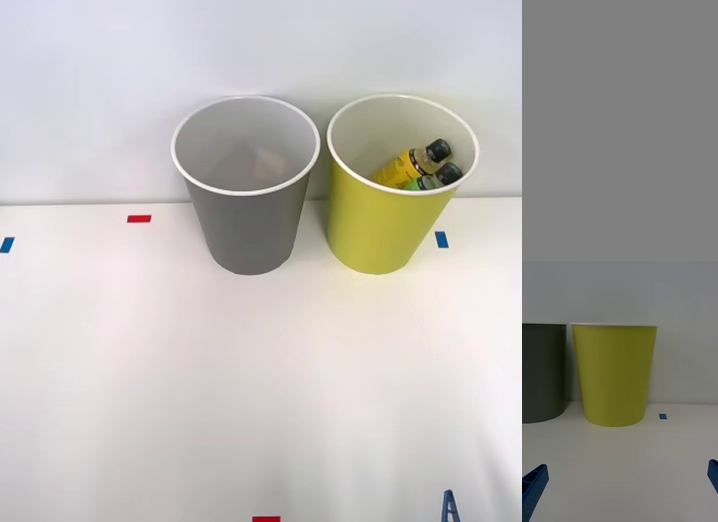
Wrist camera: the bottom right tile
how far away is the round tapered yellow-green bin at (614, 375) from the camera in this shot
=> around 463 mm
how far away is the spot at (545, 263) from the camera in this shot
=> around 571 mm
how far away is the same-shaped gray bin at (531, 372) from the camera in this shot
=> around 485 mm
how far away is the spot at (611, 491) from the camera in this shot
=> around 304 mm
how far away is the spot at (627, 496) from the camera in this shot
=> around 296 mm
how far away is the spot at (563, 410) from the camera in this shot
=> around 596 mm
